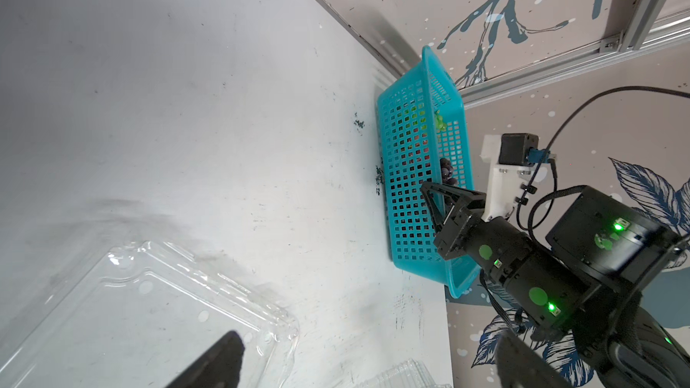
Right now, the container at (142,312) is 6.5 in from the gripper tips.
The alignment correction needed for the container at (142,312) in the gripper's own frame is 5.8 in left and 2.1 in down.
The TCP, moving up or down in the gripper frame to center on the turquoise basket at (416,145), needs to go 1.2 in down.
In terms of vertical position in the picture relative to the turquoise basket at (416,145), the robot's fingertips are further down.
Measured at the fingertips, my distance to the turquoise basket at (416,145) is 13.6 in.
